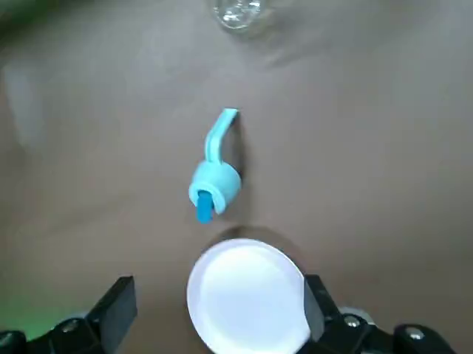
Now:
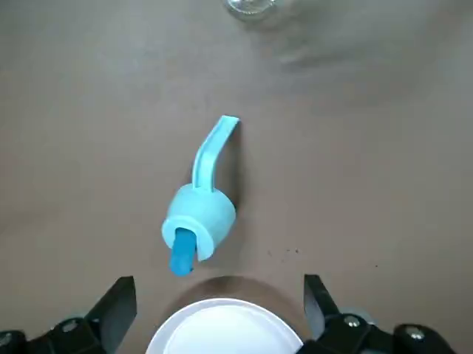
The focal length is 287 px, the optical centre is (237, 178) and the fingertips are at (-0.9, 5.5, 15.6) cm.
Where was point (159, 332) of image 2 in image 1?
[195, 271]
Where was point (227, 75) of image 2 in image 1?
[226, 78]
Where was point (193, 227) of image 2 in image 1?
[209, 189]
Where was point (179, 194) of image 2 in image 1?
[198, 167]
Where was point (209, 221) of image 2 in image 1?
[220, 184]
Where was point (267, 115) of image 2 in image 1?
[259, 104]
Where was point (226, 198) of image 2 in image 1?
[232, 168]
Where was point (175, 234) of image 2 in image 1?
[198, 195]
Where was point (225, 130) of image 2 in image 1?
[226, 118]
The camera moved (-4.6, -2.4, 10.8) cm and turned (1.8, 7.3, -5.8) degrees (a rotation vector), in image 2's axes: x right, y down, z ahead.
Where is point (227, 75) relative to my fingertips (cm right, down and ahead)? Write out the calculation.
Match in image 1: (226, 78)
Lens distortion: small
Corrected for the turn = (226, 78) rotated by (-1.8, -7.3, 5.8) degrees = (199, 85)
Shift in x = 199 - 227 = -28 px
Pixels from centre = 199 - 237 = -38 px
Depth = (focal length · move right - pixels from centre · move ahead) / shift = (287 · (-4.6) - (-38) · 10.8) / (-28) = (-1320.2 - (-410.4)) / (-28) = -909.8 / (-28) = 32.5 cm
Right of the camera = (x - centre x) · depth / focal length = (227 - 237) · 32.5 / 287 = -1.1 cm
Down from the camera = (y - centre y) · depth / focal length = (75 - 178) · 32.5 / 287 = -11.7 cm
Offset = (right, down, depth) - fingertips = (-1.1, -11.7, 32.5) - (-0.9, 5.5, 15.6) = (-0.2, -17.2, 16.9) cm
Would the fingertips close on that exact spot? no
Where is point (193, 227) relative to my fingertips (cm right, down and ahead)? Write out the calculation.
Match in image 1: (209, 189)
Lens distortion: small
Corrected for the turn = (209, 189) rotated by (-1.8, -7.3, 5.8) degrees = (170, 194)
Shift in y = 194 - 227 = -33 px
Pixels from centre = 194 - 178 = 16 px
Depth = (focal length · move down - pixels from centre · move ahead) / shift = (287 · (-2.4) - 16 · 10.8) / (-33) = (-688.8 - 172.8) / (-33) = -861.6 / (-33) = 26.1 cm
Right of the camera = (x - centre x) · depth / focal length = (193 - 237) · 26.1 / 287 = -4.0 cm
Down from the camera = (y - centre y) · depth / focal length = (227 - 178) · 26.1 / 287 = 4.5 cm
Offset = (right, down, depth) - fingertips = (-4.0, 4.5, 26.1) - (-0.9, 5.5, 15.6) = (-3.1, -1.0, 10.5) cm
Would the fingertips close on that exact spot? no
